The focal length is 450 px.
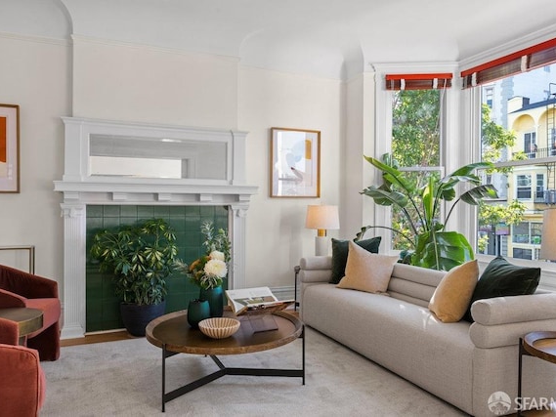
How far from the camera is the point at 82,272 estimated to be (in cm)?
410

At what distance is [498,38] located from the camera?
4.67 meters

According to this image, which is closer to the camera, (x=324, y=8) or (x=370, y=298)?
(x=370, y=298)

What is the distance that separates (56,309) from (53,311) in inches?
2.1

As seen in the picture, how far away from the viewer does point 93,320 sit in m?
4.18

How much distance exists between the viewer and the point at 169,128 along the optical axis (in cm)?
442

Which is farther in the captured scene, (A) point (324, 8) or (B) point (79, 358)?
(A) point (324, 8)

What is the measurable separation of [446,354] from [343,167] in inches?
126

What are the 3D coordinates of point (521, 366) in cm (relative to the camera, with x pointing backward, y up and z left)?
(-234, -82, -125)

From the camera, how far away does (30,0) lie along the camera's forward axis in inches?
158

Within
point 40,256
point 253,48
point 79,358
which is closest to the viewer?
point 79,358

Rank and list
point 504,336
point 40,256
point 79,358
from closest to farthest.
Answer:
1. point 504,336
2. point 79,358
3. point 40,256

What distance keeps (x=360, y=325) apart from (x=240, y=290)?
0.94 m

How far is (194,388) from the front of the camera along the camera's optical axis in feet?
9.20

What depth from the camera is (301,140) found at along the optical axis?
5.28 meters

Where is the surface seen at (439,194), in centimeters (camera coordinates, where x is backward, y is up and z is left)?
(-463, 14, -165)

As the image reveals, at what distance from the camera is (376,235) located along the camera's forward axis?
5.27m

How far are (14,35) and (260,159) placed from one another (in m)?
2.61

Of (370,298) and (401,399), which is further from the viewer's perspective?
(370,298)

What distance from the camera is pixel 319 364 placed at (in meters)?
3.27

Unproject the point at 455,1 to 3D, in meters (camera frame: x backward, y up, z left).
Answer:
(-4.13, 1.88, -1.62)

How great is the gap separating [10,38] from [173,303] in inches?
113

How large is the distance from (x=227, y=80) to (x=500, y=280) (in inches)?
128
